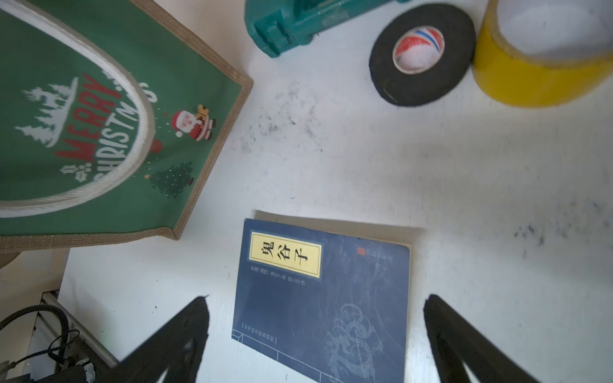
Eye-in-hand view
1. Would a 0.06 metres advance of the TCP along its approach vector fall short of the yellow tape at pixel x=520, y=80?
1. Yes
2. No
1. Yes
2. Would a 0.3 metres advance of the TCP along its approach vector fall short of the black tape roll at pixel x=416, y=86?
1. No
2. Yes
1. No
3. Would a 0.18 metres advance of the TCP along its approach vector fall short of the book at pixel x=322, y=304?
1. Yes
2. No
2. No
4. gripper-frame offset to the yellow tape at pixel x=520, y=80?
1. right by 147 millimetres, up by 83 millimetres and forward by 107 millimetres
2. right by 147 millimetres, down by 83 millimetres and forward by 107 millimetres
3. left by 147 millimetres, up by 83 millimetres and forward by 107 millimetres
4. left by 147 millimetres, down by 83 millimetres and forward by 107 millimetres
1. right by 147 millimetres, up by 83 millimetres and forward by 107 millimetres
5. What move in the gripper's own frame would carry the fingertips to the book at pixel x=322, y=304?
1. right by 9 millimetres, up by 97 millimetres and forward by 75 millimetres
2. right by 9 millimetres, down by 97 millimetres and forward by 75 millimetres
2. right by 9 millimetres, down by 97 millimetres and forward by 75 millimetres
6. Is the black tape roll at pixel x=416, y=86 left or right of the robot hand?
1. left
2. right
2. right
